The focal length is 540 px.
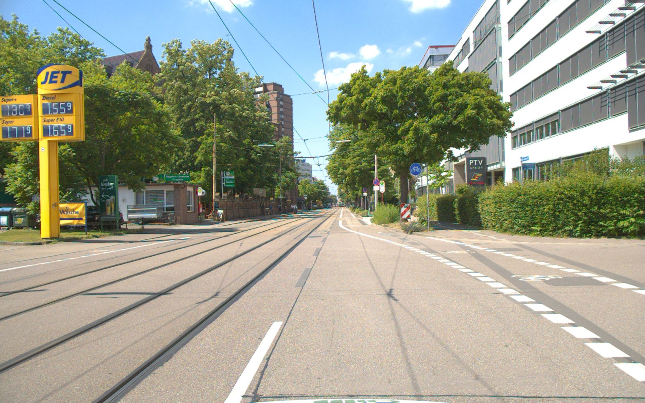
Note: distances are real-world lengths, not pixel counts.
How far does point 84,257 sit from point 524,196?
16432mm

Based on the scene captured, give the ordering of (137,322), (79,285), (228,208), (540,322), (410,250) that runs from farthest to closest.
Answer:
(228,208), (410,250), (79,285), (137,322), (540,322)

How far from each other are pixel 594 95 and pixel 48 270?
30256 millimetres

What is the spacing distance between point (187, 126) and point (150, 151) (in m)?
32.9

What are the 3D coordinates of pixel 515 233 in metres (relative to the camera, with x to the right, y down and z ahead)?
(7.59, 1.37, 21.92)

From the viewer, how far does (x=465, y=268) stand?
39.6ft

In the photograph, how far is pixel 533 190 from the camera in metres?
20.7

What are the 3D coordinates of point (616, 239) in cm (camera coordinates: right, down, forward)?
(952, 131, 1786)

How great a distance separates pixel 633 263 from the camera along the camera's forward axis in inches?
467

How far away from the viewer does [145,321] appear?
734 cm

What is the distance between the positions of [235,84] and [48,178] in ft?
153

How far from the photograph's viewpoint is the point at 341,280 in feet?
35.1

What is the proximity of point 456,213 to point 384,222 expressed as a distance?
18.7 ft

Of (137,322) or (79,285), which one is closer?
(137,322)

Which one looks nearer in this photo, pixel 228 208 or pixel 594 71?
pixel 594 71

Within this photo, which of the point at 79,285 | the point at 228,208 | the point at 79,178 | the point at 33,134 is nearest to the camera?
the point at 79,285

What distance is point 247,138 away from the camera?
71.2 metres

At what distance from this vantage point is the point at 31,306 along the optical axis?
8981 millimetres

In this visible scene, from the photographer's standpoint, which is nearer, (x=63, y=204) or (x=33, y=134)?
(x=33, y=134)

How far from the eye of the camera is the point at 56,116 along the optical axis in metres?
25.2

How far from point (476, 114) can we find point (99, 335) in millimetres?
23485

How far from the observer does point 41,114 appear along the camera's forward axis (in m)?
25.9

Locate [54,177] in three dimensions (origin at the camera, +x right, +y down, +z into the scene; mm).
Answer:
(-13154, -973, 26110)
